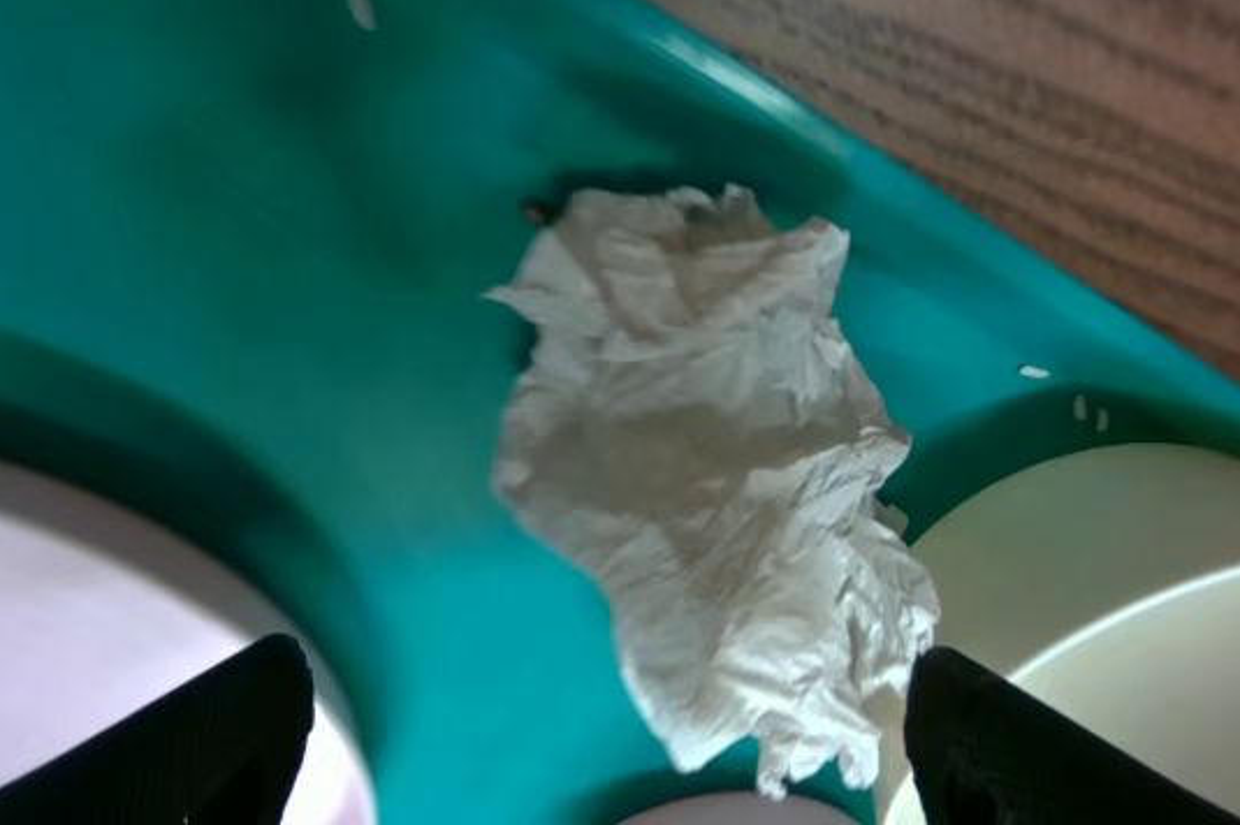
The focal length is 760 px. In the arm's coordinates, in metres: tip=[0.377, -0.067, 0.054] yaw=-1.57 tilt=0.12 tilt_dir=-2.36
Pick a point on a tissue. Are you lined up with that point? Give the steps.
Tissue: at (705, 446)
Going straight down, the gripper lands at: (592, 548)
Gap right in the image ≈ 0.016 m
Gap up in the image ≈ 0.016 m
Image right, in the arm's axes = (cos(yaw), sin(yaw)) = (cos(-1.57), sin(-1.57)) = (0.001, -1.000)
Image up, in the arm's axes = (-sin(yaw), cos(yaw)) = (1.000, 0.001)
Move = gap right × image right + gap up × image up = 0.016 × (0.001, -1.000) + 0.016 × (1.000, 0.001) = (0.016, -0.016) m
Target = tip + move = (0.377, -0.067) + (0.016, -0.016) = (0.393, -0.083) m
Length of the move = √(0.016² + (-0.016)²) = 0.023 m
Lined up (within 0.02 m)? 0.023 ≥ 0.02, so no
